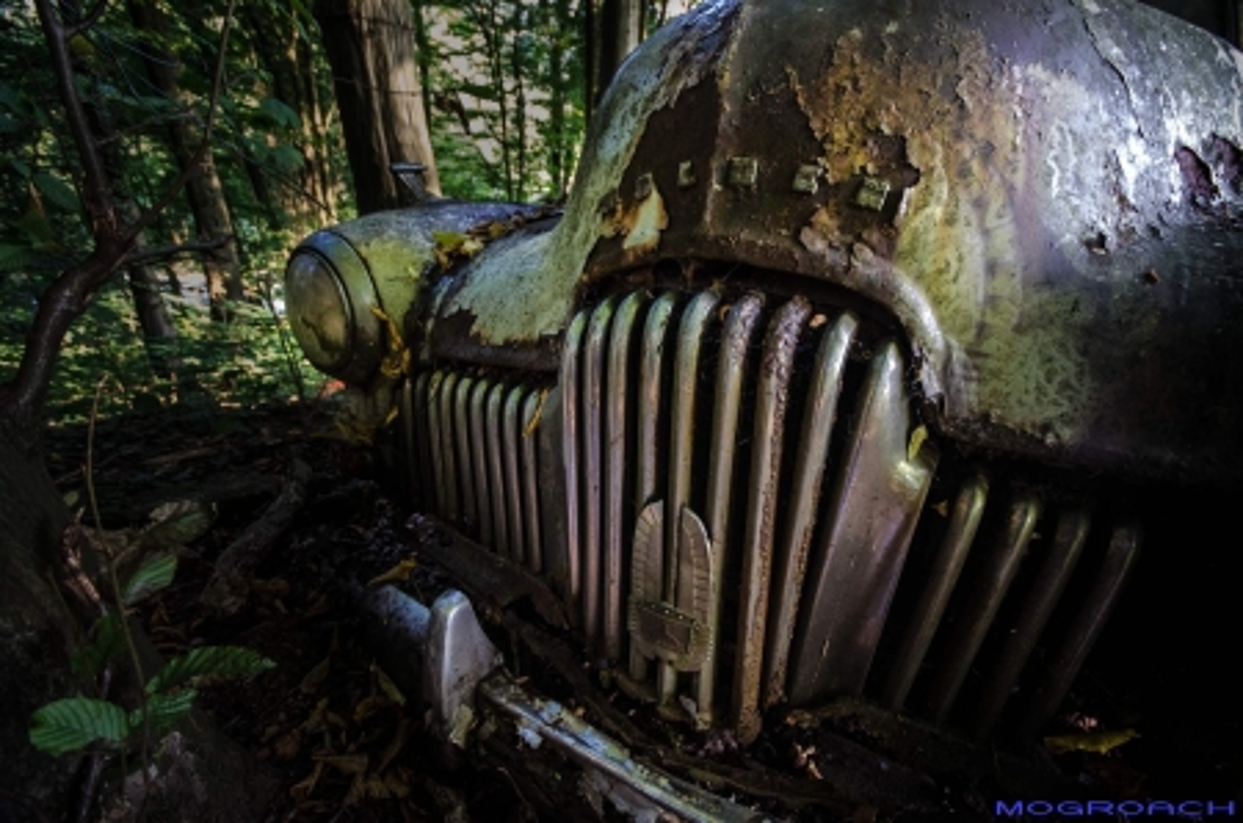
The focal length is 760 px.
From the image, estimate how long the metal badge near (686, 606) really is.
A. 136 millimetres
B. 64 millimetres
A. 136 millimetres
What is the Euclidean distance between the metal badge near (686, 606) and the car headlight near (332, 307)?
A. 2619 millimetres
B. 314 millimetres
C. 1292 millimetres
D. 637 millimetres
D. 637 millimetres
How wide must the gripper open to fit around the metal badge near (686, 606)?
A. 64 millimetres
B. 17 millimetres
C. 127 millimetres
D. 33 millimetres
A. 64 millimetres
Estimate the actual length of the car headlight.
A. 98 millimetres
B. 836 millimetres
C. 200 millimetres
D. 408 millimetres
C. 200 millimetres
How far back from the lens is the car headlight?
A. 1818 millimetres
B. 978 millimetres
B. 978 millimetres
